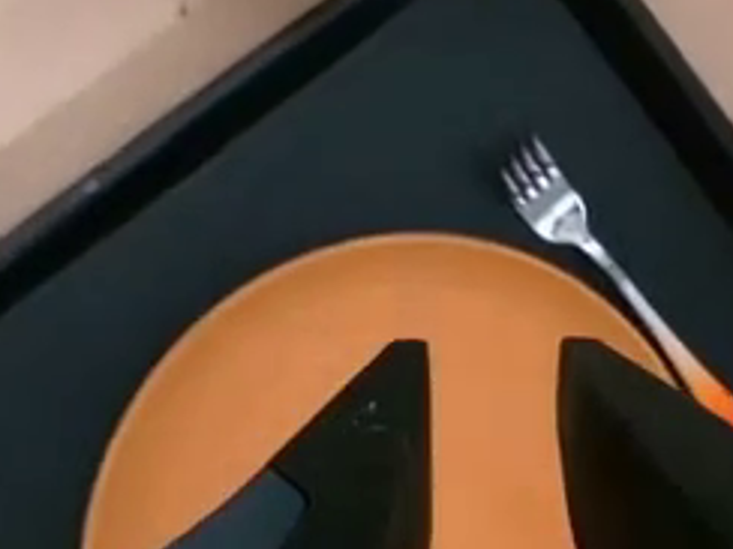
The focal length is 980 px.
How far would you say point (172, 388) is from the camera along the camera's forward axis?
1.162 feet

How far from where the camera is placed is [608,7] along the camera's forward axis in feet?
1.372

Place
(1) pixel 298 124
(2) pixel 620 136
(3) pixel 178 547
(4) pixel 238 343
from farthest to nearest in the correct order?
(2) pixel 620 136, (1) pixel 298 124, (4) pixel 238 343, (3) pixel 178 547

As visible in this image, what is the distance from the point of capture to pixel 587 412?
0.289ft

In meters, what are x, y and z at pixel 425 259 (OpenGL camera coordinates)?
(0.023, 0.006, -0.382)

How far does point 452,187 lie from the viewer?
413 millimetres

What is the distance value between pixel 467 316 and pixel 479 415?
0.140ft

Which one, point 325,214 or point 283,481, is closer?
point 283,481

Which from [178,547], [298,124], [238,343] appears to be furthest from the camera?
[298,124]

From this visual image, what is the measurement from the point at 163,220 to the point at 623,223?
19.9 centimetres

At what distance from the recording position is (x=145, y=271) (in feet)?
1.257

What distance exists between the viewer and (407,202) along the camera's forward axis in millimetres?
408

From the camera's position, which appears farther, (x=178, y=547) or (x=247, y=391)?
(x=247, y=391)

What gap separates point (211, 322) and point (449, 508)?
12.9 cm

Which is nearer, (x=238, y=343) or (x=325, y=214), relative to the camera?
(x=238, y=343)

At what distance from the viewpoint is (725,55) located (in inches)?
17.53

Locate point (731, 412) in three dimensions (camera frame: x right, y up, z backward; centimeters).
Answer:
(16.5, -6.2, -43.7)

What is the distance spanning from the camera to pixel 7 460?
1.214ft

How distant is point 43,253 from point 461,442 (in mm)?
181

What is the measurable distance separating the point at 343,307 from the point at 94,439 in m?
0.107

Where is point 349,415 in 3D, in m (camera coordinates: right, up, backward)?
(-0.001, -0.012, -0.084)

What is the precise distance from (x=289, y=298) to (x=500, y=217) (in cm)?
10.4

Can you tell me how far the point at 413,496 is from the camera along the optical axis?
0.084 metres
